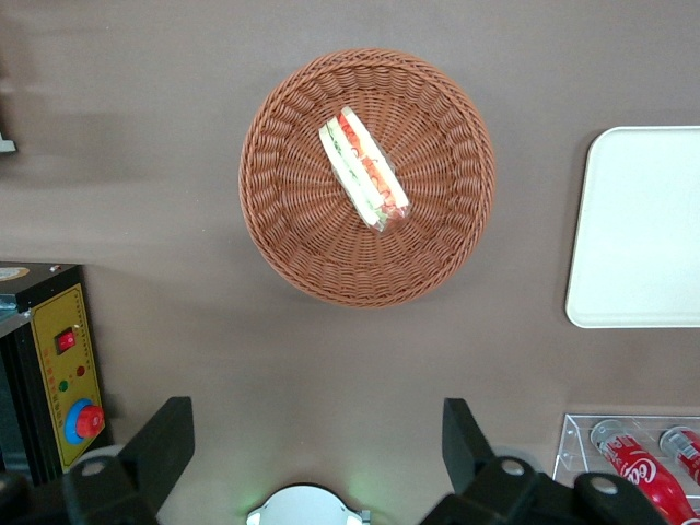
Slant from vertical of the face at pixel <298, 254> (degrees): 33 deg
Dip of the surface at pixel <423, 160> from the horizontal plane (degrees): 7 deg
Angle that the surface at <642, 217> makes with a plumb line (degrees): 90 deg
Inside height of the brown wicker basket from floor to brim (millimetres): 47 mm
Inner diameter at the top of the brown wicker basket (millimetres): 275 mm
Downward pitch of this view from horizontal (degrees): 73 deg
